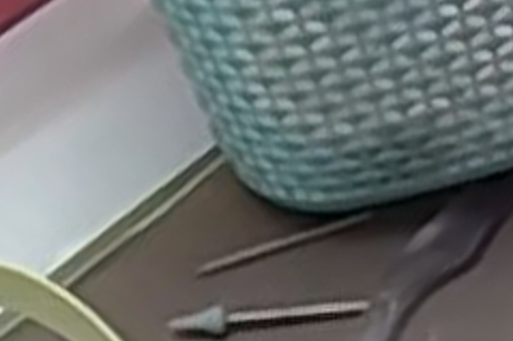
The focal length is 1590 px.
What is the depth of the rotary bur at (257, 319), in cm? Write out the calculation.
Edges: (168, 325), (363, 316)
Physical size ~ 4.2 cm
Apparent size = sqrt((363 - 168)**2 + (325 - 316)**2) = 195 px
Distance = focal length * physical size / apparent size = 1590 * 4.2 / 195 = 34.2 cm
